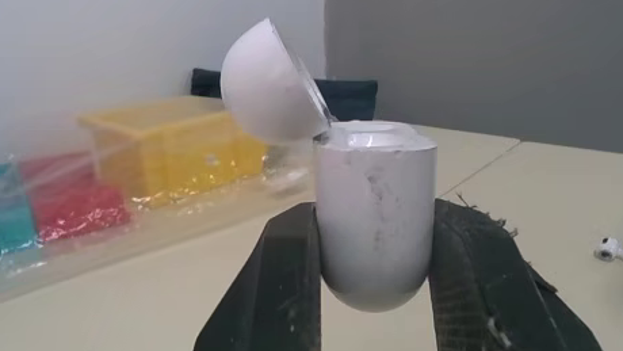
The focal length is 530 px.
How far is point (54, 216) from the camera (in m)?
0.45
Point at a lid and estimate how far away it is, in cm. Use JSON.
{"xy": [270, 92], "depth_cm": 9.0}
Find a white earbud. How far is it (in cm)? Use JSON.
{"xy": [607, 251], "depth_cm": 37.6}
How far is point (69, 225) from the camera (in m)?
0.44
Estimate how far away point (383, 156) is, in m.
0.08
